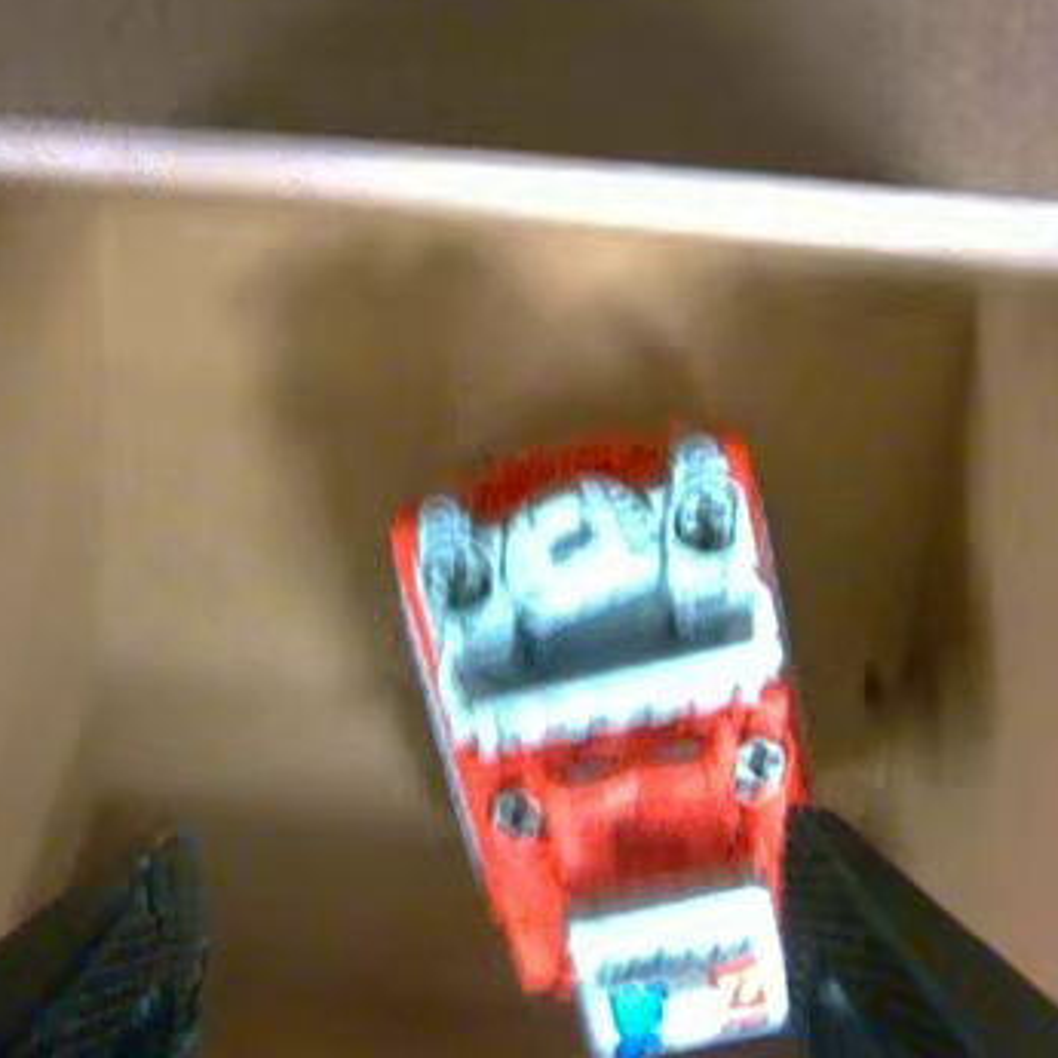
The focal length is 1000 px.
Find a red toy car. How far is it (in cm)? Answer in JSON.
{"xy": [584, 571], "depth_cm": 15.9}
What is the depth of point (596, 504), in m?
0.158
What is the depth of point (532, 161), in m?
0.204
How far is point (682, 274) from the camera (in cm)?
20.6
